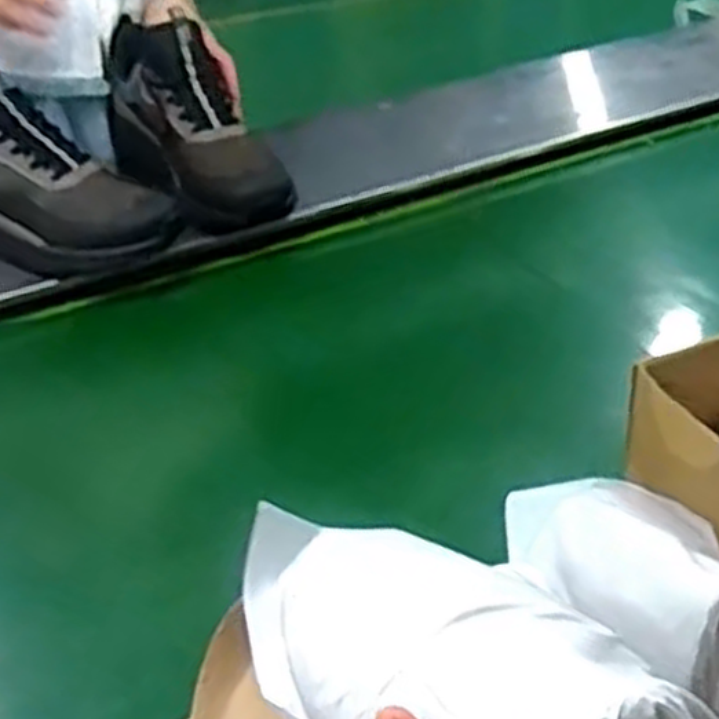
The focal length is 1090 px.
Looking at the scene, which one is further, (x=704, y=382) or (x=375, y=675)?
(x=704, y=382)

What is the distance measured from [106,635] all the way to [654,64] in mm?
1099

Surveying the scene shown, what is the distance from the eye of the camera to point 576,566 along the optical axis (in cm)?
67.2

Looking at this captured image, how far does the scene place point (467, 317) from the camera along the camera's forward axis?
3.404ft

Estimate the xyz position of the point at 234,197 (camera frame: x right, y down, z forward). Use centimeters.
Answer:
(-12.1, -15.7, 113.2)

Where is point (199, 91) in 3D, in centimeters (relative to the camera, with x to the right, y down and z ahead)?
(-15.6, -26.0, 114.7)

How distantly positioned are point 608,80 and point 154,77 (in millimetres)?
598

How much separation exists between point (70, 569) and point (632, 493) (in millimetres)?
426

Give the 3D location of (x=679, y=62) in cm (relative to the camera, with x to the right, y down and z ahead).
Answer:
(44.0, -40.1, 152.6)

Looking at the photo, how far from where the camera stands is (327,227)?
3.752 ft

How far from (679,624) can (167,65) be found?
0.790 m

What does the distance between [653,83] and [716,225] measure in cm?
33.3

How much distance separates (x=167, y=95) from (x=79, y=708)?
63.8cm

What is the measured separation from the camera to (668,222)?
1.215m

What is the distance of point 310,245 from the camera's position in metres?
1.126

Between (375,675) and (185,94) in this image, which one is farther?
(185,94)

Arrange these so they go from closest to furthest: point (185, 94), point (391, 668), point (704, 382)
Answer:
point (391, 668) < point (704, 382) < point (185, 94)

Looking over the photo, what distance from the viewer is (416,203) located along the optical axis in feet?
3.942

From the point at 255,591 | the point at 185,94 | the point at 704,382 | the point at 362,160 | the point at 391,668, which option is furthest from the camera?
the point at 362,160

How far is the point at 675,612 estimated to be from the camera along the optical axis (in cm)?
58.6

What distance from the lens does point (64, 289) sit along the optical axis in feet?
3.533

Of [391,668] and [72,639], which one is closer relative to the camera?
[391,668]

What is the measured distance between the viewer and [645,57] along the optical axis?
1514 mm
